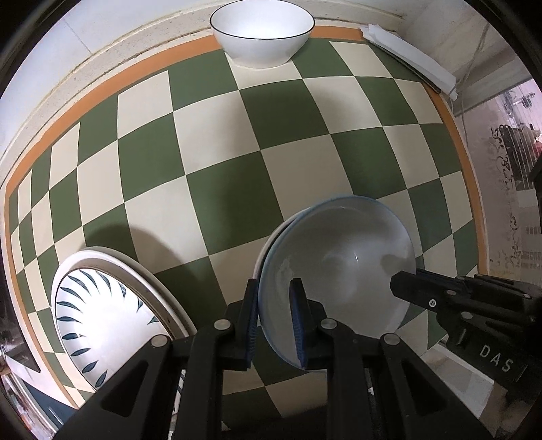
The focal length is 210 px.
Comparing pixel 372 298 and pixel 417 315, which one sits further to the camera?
pixel 417 315

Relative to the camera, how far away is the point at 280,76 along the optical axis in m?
0.188

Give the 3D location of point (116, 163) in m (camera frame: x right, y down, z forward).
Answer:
(-0.169, -0.070, 0.168)

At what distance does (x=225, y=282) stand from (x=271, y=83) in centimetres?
21.0

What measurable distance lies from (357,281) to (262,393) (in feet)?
0.546

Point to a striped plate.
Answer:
[102,315]

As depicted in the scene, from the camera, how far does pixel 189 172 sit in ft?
0.580

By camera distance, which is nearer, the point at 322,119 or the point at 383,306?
the point at 383,306

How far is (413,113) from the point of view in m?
0.206

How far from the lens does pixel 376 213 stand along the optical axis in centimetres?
12.8

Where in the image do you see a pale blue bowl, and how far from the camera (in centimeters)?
(339, 271), 15.1 centimeters

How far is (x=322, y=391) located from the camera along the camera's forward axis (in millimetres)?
187

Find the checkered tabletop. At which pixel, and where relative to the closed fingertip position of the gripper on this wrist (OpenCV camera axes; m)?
(220,162), offset (-0.048, -0.096, 0.049)

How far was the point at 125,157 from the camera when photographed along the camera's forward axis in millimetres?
170

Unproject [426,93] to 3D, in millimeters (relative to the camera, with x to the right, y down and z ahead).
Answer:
(248, -220, 212)

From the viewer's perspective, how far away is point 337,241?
5.77 inches

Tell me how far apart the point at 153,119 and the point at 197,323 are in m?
0.215

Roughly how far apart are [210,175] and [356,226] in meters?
0.131

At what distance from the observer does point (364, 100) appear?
0.647 ft
